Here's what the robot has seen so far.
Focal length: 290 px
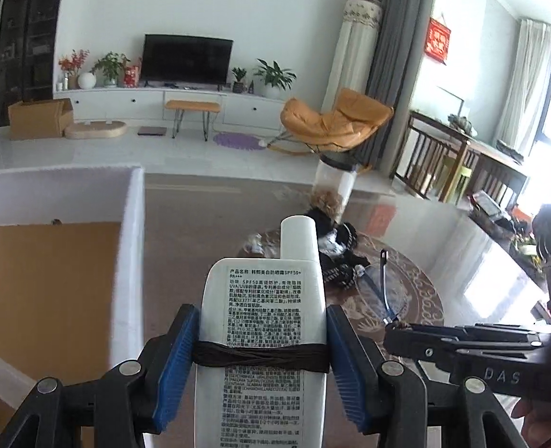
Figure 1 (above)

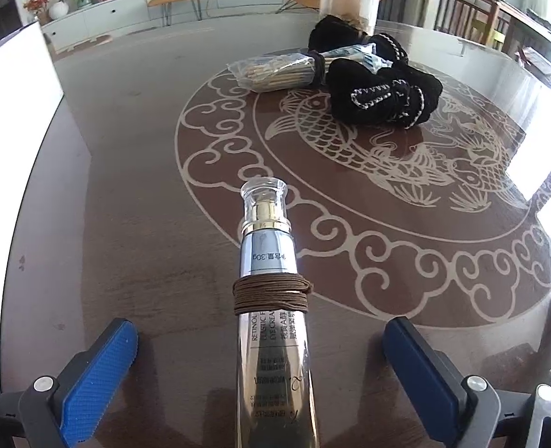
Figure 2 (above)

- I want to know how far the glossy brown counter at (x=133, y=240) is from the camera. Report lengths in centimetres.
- 14 centimeters
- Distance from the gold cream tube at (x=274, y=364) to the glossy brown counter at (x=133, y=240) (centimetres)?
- 10 centimeters
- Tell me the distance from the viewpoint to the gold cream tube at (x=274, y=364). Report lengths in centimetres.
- 8 centimeters
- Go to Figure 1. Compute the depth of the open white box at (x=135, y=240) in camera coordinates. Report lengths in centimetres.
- 26 centimeters
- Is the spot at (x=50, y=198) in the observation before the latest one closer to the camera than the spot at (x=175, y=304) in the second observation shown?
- nope
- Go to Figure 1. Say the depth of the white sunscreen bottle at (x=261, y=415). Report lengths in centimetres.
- 8 centimeters
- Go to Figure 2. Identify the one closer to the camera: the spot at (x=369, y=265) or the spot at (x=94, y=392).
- the spot at (x=94, y=392)
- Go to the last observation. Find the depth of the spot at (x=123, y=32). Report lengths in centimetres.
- 194 centimeters
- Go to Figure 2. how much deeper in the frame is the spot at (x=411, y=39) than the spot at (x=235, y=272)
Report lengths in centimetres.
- 25 centimeters
